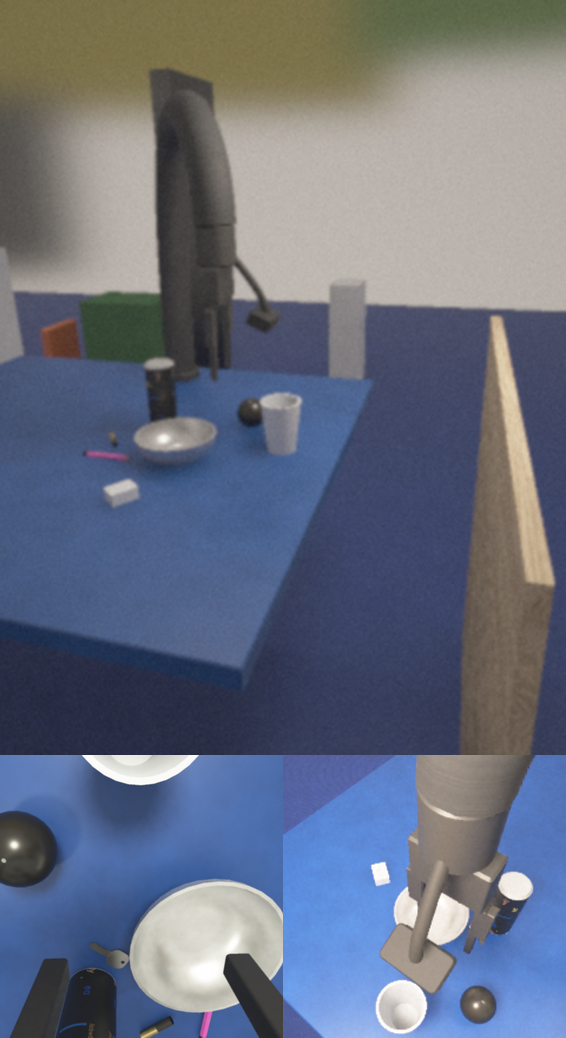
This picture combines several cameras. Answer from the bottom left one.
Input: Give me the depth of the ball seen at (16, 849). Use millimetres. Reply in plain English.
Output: 158 mm.
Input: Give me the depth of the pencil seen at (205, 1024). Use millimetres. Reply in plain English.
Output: 307 mm.
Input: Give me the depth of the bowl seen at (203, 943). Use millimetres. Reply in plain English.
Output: 262 mm.
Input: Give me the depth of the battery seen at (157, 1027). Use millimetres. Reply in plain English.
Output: 303 mm.
